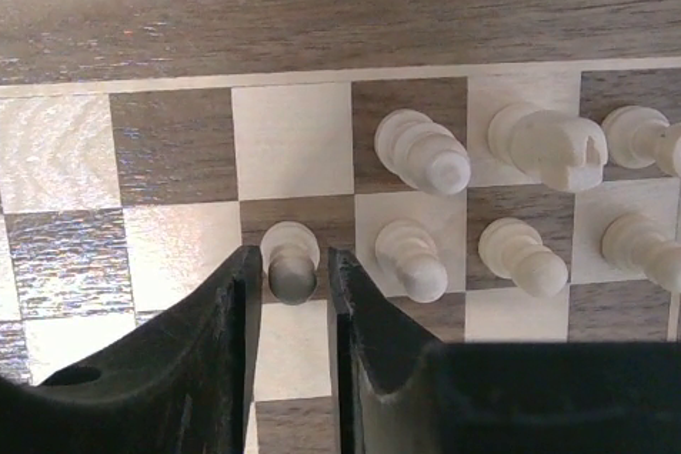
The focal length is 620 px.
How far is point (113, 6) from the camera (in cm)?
15.1
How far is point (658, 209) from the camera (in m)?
0.174
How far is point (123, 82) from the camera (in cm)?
15.6
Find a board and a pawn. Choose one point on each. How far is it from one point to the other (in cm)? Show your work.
Board: at (36, 184), depth: about 16.0 cm
Pawn: at (637, 246), depth: about 16.4 cm
Offset in the image plane: about 15.9 cm
Depth offset = 16.4 - 16.0 = 0.4 cm
Straight-line distance = sqrt(offset in the image plane^2 + depth offset^2) = sqrt(15.9^2 + 0.4^2) = 15.9 cm
